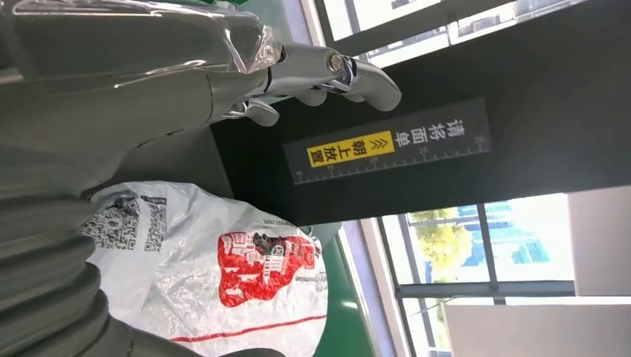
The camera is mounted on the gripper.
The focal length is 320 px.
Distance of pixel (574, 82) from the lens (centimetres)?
24
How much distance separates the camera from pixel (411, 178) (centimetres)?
31
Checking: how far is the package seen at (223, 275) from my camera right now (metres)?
0.28
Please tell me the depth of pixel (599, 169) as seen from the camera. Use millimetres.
246
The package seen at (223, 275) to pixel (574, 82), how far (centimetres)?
32
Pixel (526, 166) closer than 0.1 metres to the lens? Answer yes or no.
no
